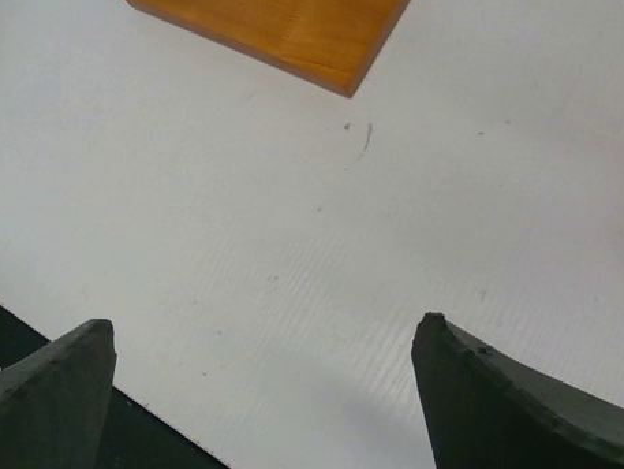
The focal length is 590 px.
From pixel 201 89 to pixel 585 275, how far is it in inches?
11.41

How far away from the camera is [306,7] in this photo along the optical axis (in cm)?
41.3

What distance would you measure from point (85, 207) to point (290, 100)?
177 mm

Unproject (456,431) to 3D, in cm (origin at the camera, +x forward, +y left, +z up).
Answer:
(11.7, -2.8, -3.9)

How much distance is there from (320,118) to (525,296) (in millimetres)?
176

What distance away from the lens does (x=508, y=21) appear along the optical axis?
39.4cm

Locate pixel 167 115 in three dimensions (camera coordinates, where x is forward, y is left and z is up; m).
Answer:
(0.446, 0.111, 0.090)

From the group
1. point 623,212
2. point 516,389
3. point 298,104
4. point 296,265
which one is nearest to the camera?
point 516,389

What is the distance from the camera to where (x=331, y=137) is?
0.406 metres

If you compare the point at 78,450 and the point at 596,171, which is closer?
the point at 78,450

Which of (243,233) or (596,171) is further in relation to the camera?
(243,233)

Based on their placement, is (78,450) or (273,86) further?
(273,86)

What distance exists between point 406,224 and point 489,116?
0.085 meters

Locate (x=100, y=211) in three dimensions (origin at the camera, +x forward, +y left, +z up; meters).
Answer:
(0.440, 0.162, 0.018)

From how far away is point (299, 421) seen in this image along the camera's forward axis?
1.191 ft

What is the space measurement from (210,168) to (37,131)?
168 millimetres

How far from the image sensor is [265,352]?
380 mm

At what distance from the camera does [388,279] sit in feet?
1.219

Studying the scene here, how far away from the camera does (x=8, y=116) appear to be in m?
0.489

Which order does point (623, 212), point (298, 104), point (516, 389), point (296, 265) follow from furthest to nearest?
point (298, 104), point (296, 265), point (623, 212), point (516, 389)

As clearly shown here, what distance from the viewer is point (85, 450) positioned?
0.119 metres

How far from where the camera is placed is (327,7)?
0.408 m

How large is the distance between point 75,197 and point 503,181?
31.1 centimetres
